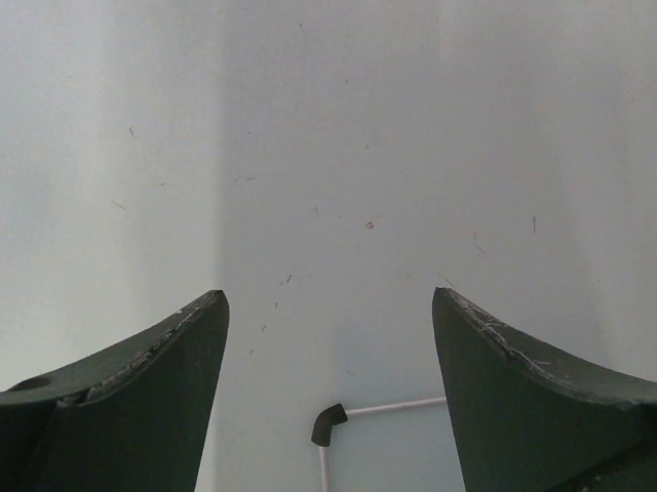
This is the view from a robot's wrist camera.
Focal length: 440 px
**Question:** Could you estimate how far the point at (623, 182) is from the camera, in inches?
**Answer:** 11.0

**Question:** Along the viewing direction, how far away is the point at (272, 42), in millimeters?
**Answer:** 258

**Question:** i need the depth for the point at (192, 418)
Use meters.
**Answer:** 0.113

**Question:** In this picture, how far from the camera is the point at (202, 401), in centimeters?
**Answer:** 12.2

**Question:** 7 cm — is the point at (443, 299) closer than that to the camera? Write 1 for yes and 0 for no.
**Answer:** 0

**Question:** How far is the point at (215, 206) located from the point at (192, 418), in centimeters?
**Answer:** 15.7

